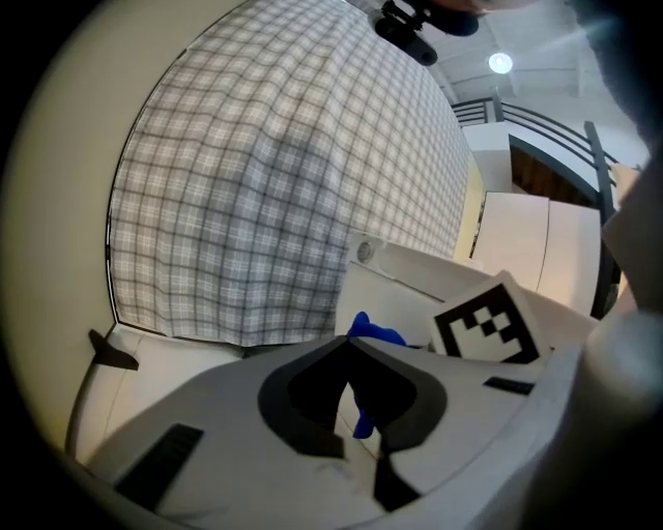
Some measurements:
Q1. Give the depth of the point at (206, 318) relative to the camera.
[1] 154.2 cm [2] 319.6 cm [3] 35.9 cm [4] 74.4 cm
A1. 3

Q2. depth from camera for the point at (442, 144)
[1] 37.3 cm [2] 74.2 cm [3] 18.7 cm [4] 9.4 cm
A2. 2

Q3. Quick one: depth of the point at (303, 284)?
[1] 29.5 cm [2] 48.8 cm
A3. 2

Q4. Ranking the point at (329, 125) and the point at (196, 204) by distance from the camera, which comes out farther?
[1] the point at (329, 125) [2] the point at (196, 204)
A4. 1

Q5. Work out how far the point at (249, 263) is from the camera's viewpoint.
[1] 65.7 cm [2] 38.8 cm [3] 111.1 cm [4] 188.0 cm
A5. 2

Q6. Please tell me the depth of the point at (377, 167) as seen from the camera.
[1] 52.2 cm [2] 98.3 cm
A6. 1

Q7. Estimate, in the real 3D scene, the distance from the point at (303, 284) to the point at (377, 167).
[1] 49.9 cm [2] 25.2 cm [3] 99.1 cm [4] 12.7 cm
A7. 1

Q8. Distance from the point at (196, 204) to the point at (442, 144)?
[1] 126.7 cm [2] 78.4 cm
A8. 1

